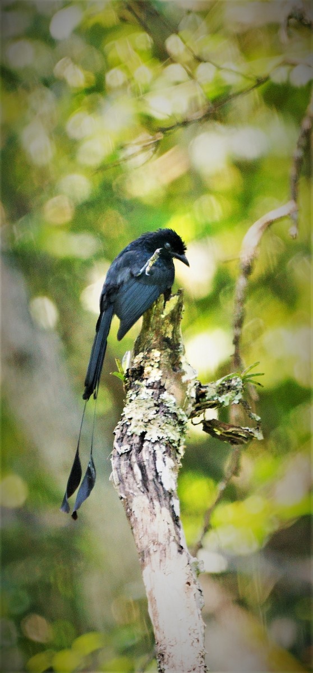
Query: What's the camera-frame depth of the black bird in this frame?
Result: 98.8 centimetres.
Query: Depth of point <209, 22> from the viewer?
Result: 109.7 centimetres.
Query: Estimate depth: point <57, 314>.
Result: 107.2 centimetres.
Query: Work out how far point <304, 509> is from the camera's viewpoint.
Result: 109.7 centimetres.
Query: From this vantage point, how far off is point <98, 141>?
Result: 108.9 centimetres.
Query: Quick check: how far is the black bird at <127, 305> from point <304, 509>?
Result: 47.4 centimetres.
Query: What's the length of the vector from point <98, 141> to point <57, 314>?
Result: 30.7 centimetres.
